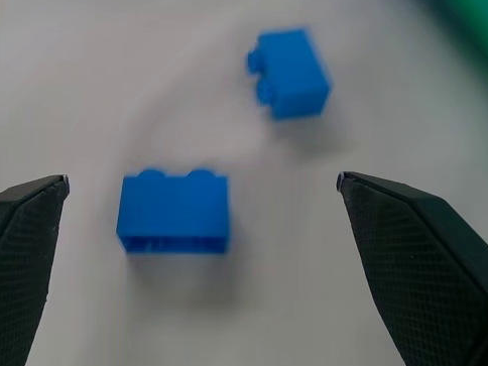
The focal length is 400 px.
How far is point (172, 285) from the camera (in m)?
0.12
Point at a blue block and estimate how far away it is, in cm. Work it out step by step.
Position in the image: (169, 213)
Edges: (119, 211), (228, 211)
Size in the image = 228 - 119 = 109 px
True size: about 3.2 cm
Distance = focal length * true size / size in the image = 400 * 3.2 / 109 = 11.7 cm
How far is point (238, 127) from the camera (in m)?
0.15
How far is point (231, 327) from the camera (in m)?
0.11
